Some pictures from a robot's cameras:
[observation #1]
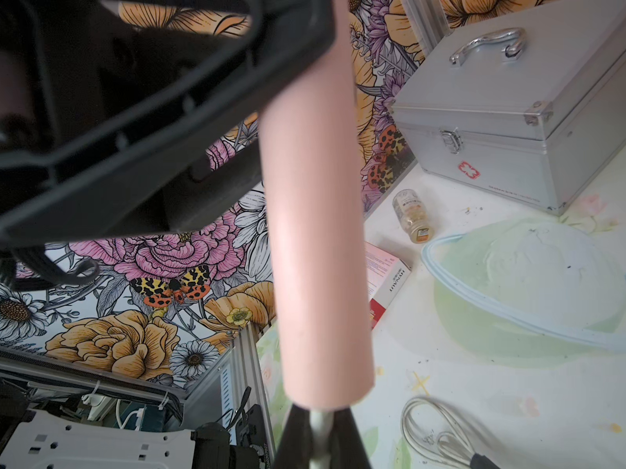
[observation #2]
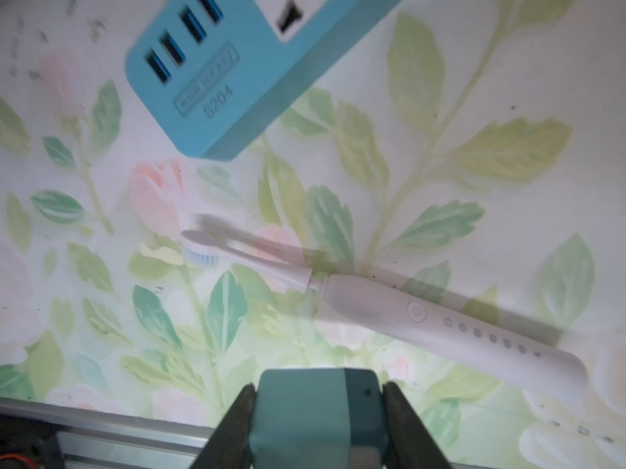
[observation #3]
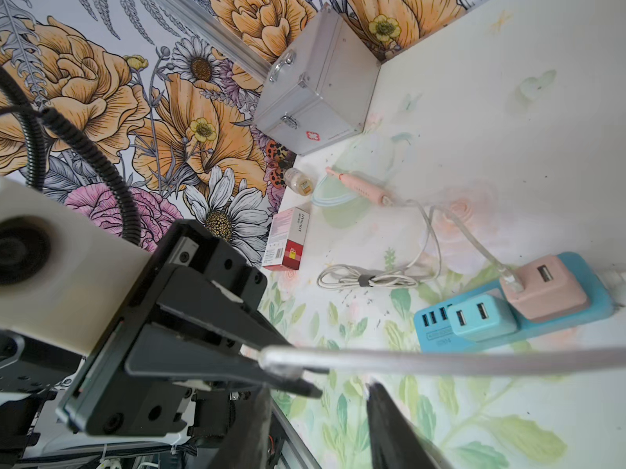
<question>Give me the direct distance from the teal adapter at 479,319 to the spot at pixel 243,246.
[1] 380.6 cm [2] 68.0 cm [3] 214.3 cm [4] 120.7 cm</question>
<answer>2</answer>
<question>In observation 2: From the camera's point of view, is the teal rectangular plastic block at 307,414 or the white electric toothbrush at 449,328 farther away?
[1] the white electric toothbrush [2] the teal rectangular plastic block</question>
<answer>1</answer>
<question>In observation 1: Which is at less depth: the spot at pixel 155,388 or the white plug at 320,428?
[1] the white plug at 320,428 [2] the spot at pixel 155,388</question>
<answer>1</answer>
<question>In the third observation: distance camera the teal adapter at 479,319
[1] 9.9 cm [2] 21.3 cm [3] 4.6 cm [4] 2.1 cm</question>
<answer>2</answer>
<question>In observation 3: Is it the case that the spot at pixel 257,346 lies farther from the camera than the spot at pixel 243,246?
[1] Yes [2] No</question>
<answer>2</answer>
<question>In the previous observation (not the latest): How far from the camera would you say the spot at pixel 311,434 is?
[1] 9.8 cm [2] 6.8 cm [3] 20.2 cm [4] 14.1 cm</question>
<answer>2</answer>
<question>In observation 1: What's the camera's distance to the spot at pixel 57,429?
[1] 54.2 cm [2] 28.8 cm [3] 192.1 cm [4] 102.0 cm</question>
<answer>2</answer>
